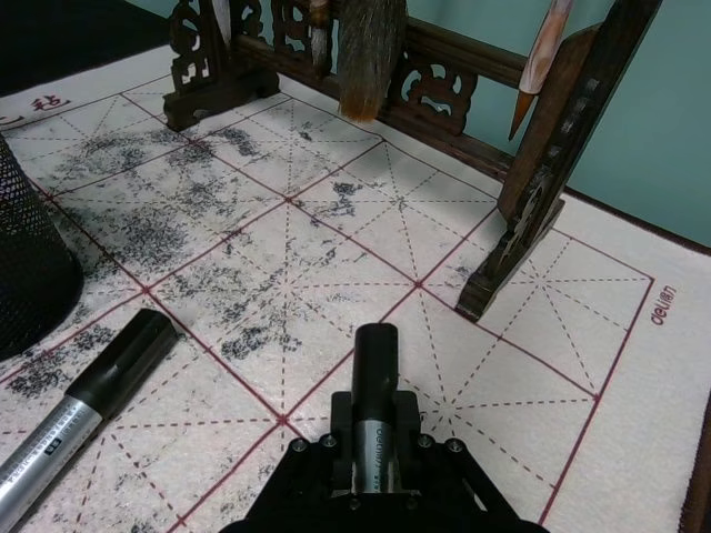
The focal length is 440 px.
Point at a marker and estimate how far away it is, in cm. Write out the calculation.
Position in the image: (109, 380)
Edges: (60, 403), (93, 433)
Size in pixels = √((93 − 60)² + (433 − 403)²) = 45 px
Actual size ≈ 1.7 cm
Distance = focal length × actual size ÷ size in pixels = 440 × 1.7 ÷ 45 = 16.6 cm
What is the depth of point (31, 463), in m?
0.15
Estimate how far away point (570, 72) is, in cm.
17.3
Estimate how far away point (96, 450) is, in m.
0.17
